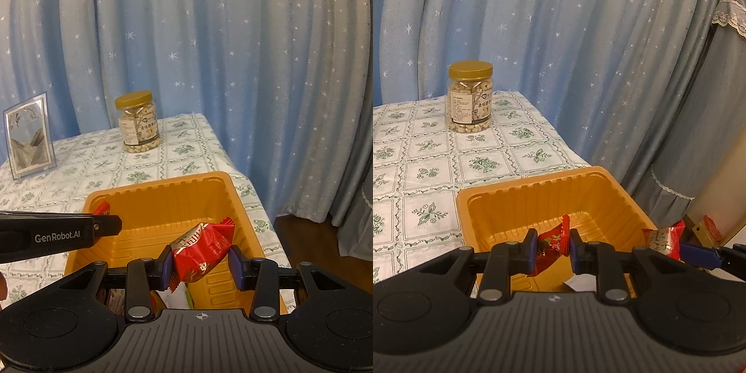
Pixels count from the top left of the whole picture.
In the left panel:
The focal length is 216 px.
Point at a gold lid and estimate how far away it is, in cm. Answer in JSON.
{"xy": [134, 99], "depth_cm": 43.7}
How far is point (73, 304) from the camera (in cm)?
5.4
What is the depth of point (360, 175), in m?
0.927
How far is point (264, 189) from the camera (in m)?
1.005
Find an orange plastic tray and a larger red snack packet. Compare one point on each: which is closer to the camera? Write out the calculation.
Orange plastic tray: at (156, 195), depth ≈ 30.3 cm
Larger red snack packet: at (202, 252), depth ≈ 13.1 cm
Comparison: 13.1 < 30.3
Closer: larger red snack packet
